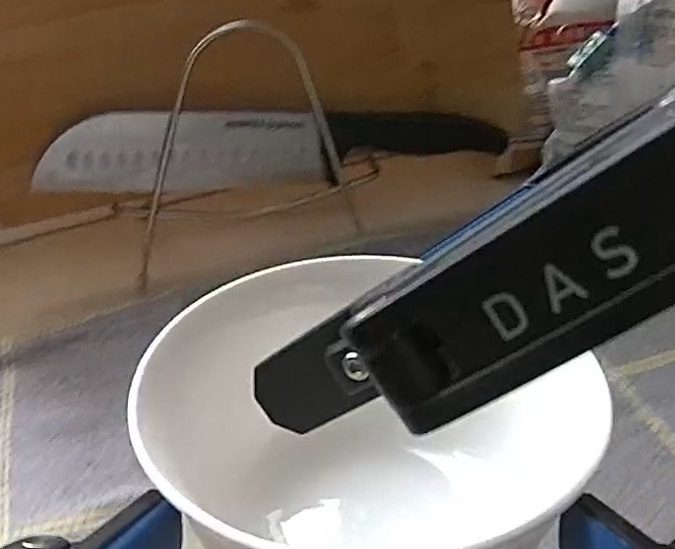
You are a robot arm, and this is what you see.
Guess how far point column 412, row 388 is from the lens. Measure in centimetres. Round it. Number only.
9
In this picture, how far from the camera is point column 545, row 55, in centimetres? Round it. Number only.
54
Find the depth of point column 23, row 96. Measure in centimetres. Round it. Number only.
39
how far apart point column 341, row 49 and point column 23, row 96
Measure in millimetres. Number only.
194
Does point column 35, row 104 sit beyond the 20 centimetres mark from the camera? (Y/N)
Y
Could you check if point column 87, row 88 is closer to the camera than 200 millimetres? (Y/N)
N
